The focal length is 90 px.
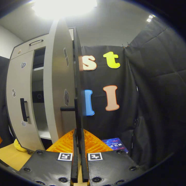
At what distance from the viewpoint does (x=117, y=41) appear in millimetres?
977

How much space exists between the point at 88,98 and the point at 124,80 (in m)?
0.50

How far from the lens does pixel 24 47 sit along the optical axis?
34.6cm

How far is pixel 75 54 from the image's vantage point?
336 millimetres

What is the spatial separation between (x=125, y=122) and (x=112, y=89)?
19.57 inches

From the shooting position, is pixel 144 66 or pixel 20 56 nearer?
pixel 20 56

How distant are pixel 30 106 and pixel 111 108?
83.4 centimetres

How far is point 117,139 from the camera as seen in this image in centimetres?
66.5

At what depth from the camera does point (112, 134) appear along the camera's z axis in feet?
3.10

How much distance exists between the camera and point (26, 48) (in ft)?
1.14

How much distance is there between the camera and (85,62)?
979 millimetres

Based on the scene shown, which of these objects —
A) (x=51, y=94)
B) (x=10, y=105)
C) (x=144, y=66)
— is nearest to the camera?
(x=51, y=94)

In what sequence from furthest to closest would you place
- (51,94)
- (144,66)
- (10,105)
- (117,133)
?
(117,133)
(144,66)
(10,105)
(51,94)

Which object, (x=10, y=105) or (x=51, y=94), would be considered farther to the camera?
(x=10, y=105)

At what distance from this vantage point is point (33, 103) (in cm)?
57.5

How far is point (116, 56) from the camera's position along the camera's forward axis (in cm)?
98.4

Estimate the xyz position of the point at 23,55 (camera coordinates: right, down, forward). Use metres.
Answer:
(-0.437, -0.287, 0.343)

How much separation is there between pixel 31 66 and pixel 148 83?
3.031 feet

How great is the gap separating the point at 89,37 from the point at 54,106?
133.0cm

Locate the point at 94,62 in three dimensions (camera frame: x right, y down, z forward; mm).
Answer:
(26, -430, 980)

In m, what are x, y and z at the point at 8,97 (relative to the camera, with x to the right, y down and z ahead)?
(-0.538, 0.034, 0.329)

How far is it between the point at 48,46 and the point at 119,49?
1168 millimetres
